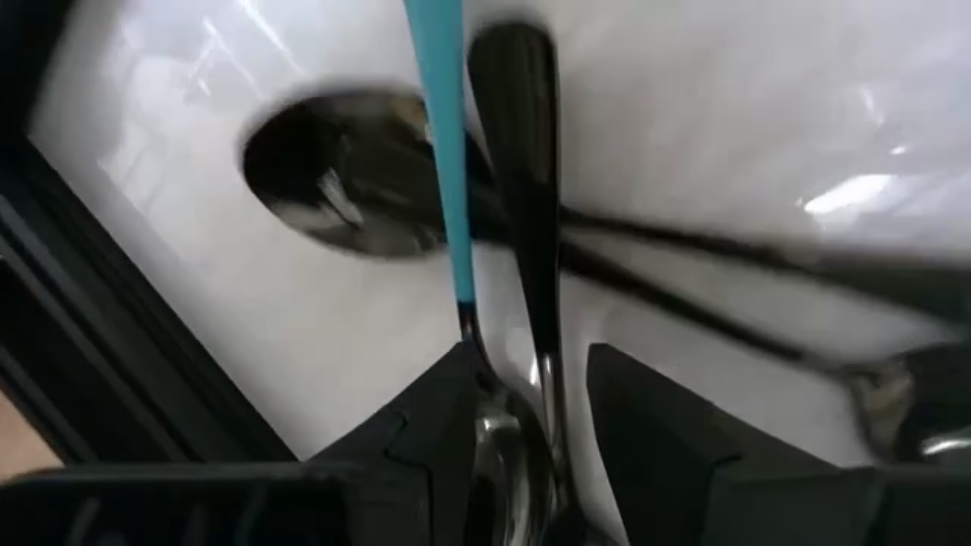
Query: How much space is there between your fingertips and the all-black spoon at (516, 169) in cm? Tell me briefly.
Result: About 4.2 cm.
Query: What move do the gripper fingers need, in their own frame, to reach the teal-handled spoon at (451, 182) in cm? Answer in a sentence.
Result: It needs 1.8 cm left, 3.9 cm up and 0.6 cm forward.
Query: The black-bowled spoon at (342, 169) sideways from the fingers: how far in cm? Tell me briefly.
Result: Best guess: 4.4 cm left.
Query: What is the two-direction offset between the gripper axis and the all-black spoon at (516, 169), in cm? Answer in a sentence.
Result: Aligning the claw with the all-black spoon at (516, 169) in the gripper's own frame takes 0.5 cm left and 4.2 cm up.
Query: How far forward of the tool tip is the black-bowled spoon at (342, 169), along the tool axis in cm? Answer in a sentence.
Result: That'd be 1.9 cm.
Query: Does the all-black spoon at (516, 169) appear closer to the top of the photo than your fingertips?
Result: Yes.
